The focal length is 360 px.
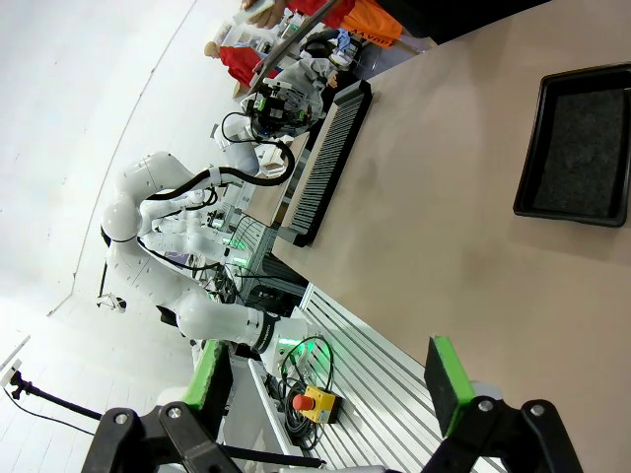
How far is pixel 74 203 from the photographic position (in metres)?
4.464

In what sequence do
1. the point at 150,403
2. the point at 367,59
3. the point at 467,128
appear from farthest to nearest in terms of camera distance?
the point at 367,59 → the point at 150,403 → the point at 467,128

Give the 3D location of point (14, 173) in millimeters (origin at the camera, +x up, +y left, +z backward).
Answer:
(1057, 4548, -3867)

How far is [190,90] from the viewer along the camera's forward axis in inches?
185.19

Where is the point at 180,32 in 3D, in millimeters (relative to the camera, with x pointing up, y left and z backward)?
(3168, 2027, -4374)

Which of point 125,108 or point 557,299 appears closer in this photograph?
point 557,299

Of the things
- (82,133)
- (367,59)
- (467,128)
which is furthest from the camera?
(82,133)

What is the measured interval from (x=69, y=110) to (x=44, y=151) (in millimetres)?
704

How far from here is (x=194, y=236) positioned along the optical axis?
78.12 inches

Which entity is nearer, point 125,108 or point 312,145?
point 312,145

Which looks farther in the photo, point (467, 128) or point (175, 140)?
point (175, 140)

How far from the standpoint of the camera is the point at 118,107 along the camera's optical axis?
14.340 ft

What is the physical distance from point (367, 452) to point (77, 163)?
543.0 centimetres

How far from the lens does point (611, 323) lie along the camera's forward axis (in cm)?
22.6

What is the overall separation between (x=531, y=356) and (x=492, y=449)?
0.270 m

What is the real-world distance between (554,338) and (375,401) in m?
0.496

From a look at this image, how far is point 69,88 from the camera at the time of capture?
12.905ft

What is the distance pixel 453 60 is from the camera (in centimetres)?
59.6

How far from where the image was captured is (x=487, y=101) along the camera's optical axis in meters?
0.477

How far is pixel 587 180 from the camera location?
11.01 inches

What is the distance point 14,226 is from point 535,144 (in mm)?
6177

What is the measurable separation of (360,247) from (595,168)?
459mm

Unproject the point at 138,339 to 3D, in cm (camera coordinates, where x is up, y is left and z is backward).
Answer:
(-139.4, 260.5, -462.3)
